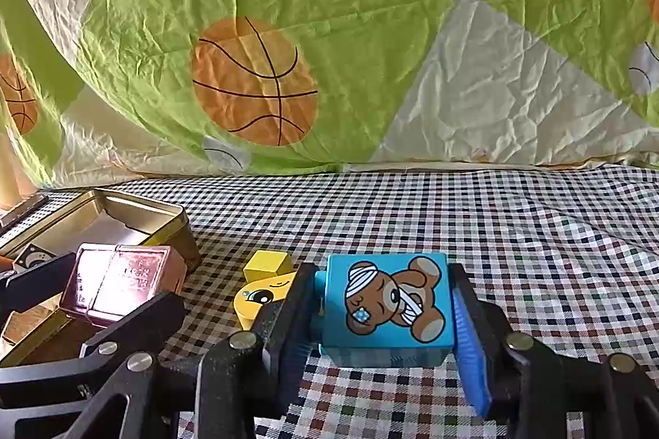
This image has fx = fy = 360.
In the real scene, the checked cloth seen at <652, 266> and the yellow face block seen at <250, 297> are separated by 306 millimeters, point to point.
Straight-line distance, the blue bear block seen at <385, 306> to the small yellow cube seen at <266, 263>: 165 millimeters.
The width of the blue bear block seen at <385, 306> is 37 millimeters.
From the camera's viewpoint, the farther of the checked cloth seen at <652, 266> and the blue bear block seen at <385, 306> is the checked cloth.
